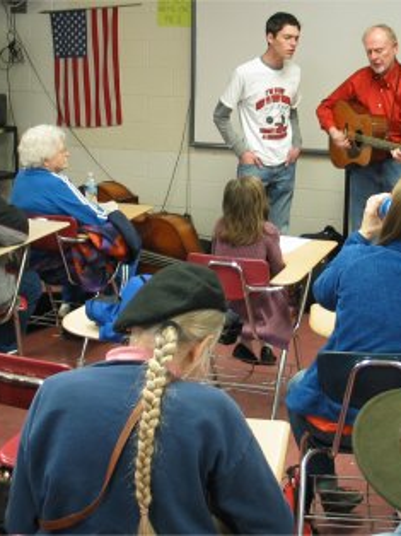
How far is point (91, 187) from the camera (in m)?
5.129
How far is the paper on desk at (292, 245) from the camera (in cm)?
443.4
